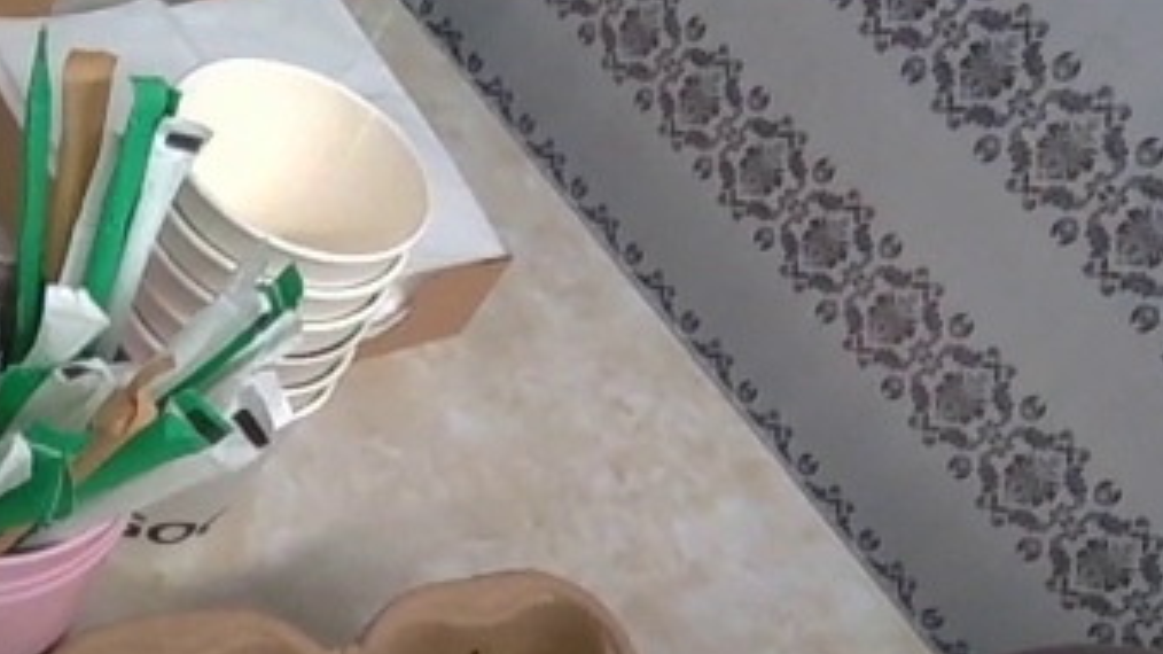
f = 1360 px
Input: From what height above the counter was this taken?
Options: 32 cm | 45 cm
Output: 45 cm
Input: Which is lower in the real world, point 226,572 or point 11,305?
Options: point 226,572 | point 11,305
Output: point 226,572
